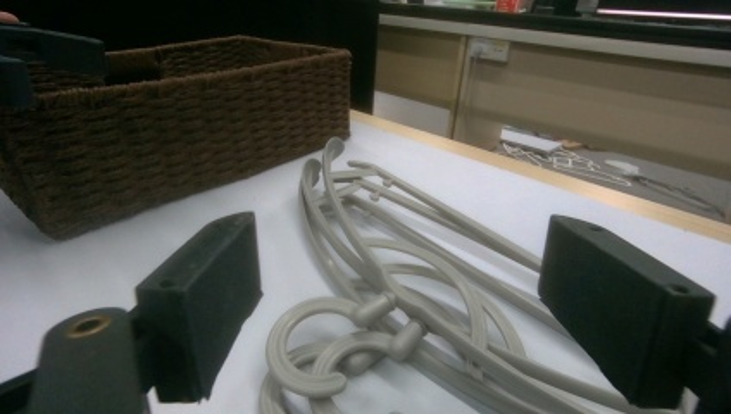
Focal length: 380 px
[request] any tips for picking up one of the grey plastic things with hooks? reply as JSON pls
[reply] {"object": "grey plastic hanger", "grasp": "pinch one bar or the hook neck", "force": "gentle", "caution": "lift slowly, it may be tangled with the others"}
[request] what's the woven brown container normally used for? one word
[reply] Storage
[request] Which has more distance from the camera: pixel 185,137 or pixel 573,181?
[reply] Pixel 573,181
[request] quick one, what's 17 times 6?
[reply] It's 102
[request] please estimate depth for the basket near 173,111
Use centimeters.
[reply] 36.0 cm
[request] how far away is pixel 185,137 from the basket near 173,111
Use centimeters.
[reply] 2.8 cm
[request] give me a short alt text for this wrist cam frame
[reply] Gripper over grey plastic hangers
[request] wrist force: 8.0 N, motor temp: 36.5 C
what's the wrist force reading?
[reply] The wrist force reads 8.0 N.
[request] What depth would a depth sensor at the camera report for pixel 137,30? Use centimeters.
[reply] 77.5 cm
